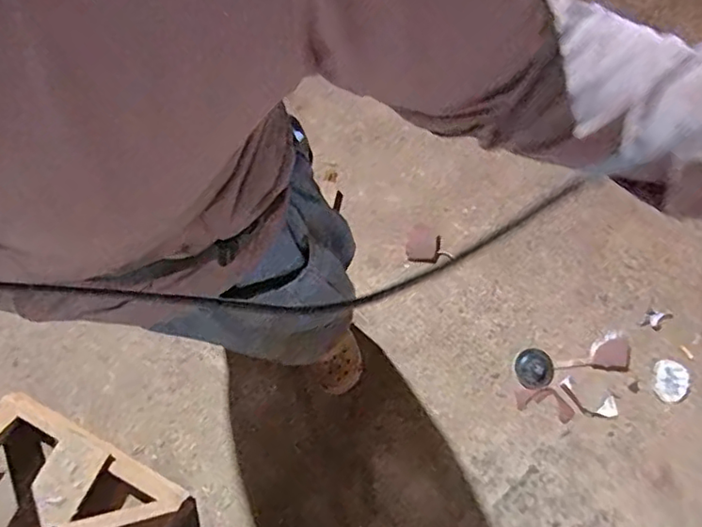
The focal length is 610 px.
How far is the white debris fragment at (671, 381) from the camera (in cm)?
134.0
